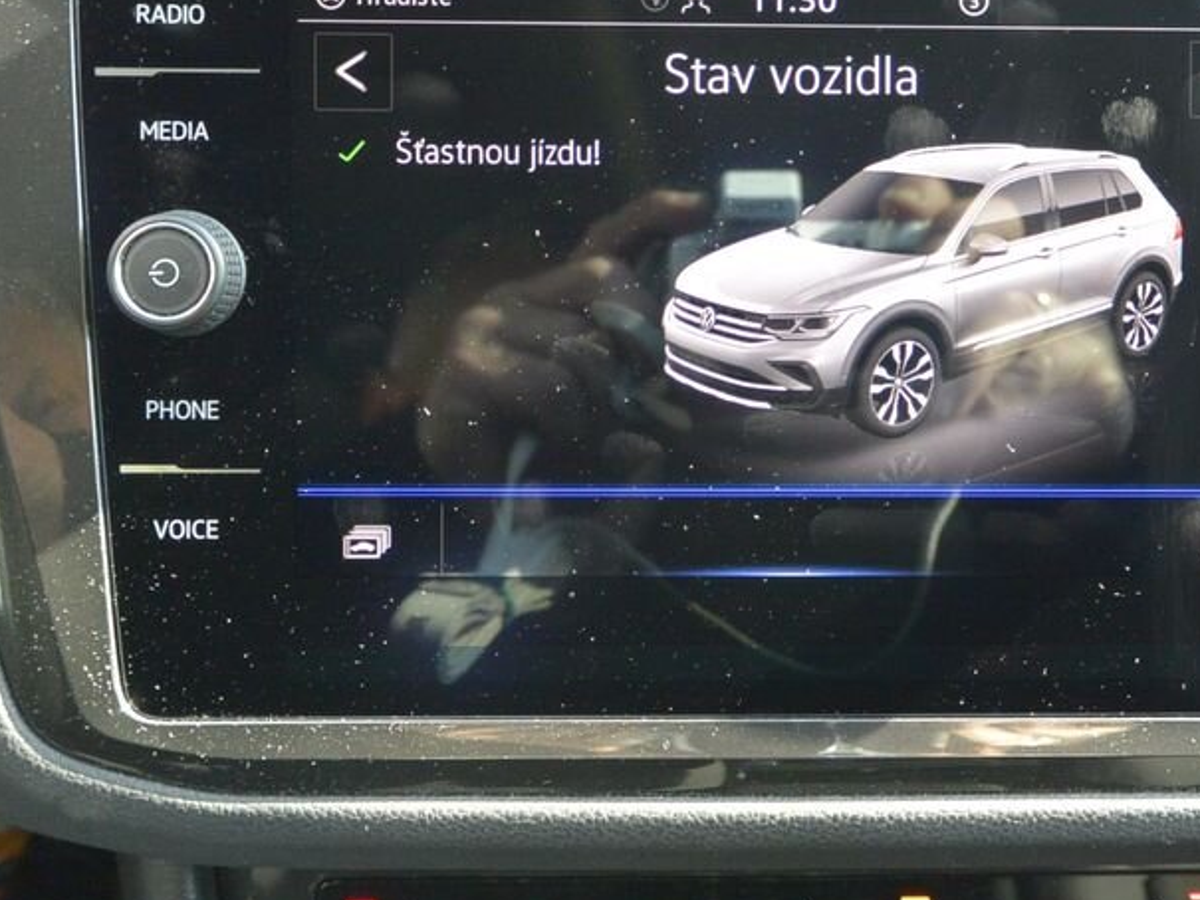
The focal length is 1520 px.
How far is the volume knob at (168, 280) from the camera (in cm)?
25.7
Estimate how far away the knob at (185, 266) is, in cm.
25.7
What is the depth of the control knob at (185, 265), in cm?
25.7
